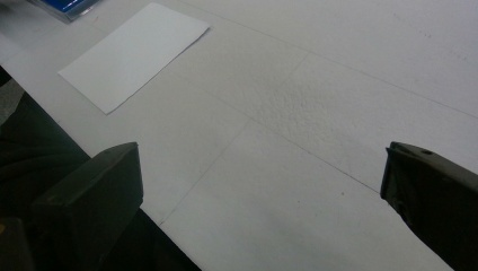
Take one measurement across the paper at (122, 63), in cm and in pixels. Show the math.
Physical span ≈ 14.3 cm
Opposite edges: (83, 93), (185, 16)
Span in pixels = √((185 - 83)² + (93 - 16)²) = 128 px
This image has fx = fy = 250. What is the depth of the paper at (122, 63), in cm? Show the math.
Distance = focal length × physical span / span in pixels = 250 × 14.3 / 128 = 27.9 cm
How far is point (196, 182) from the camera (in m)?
0.18
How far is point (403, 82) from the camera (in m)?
0.20
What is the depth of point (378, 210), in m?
0.16
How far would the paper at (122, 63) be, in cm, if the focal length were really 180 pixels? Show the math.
Distance = focal length × physical span / span in pixels = 180 × 14.3 / 128 = 20.1 cm
